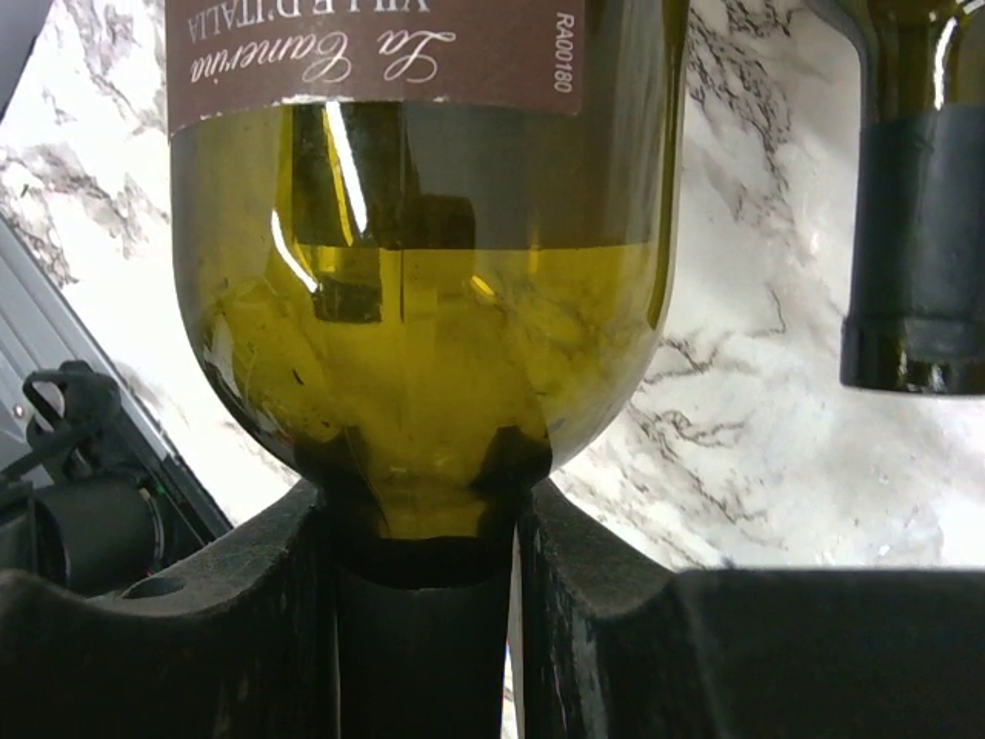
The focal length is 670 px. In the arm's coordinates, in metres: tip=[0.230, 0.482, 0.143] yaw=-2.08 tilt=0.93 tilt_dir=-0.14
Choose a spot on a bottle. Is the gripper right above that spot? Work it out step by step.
Bottle: at (947, 50)
Going straight down, the gripper lands at: (587, 414)
Gap right in the image ≈ 0.099 m
Gap up in the image ≈ 0.079 m
Image right, in the arm's axes = (cos(yaw), sin(yaw)) = (cos(-2.08), sin(-2.08)) = (-0.487, -0.873)
Image up, in the arm's axes = (-sin(yaw), cos(yaw)) = (0.873, -0.487)
Move = gap right · image right + gap up · image up = 0.099 · (-0.487, -0.873) + 0.079 · (0.873, -0.487) = (0.021, -0.125) m
Target = tip + move = (0.230, 0.482) + (0.021, -0.125) = (0.251, 0.357) m
Distance to move = √(0.021² + (-0.125)²) = 0.127 m
Lined up (within 0.02 m)? 0.127 ≥ 0.02, so no
